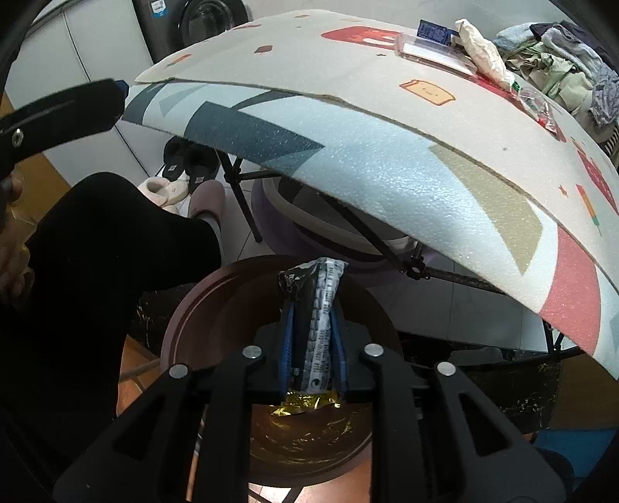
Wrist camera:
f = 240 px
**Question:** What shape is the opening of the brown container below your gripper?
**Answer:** Round

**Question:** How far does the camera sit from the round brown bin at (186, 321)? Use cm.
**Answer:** 23.6

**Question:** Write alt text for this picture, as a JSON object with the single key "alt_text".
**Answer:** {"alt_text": "A black gripper holds a crinkled wrapper above a brown bin next to a table with a colorful patterned cover."}

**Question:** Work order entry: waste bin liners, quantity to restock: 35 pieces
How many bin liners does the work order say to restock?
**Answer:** The work order says to restock 35 pieces.

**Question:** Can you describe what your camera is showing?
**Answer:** My black gripper is holding a shiny wrapper over a round brown bin, beside a patterned table with a few items on top and a person's dark-clothed leg on the left.

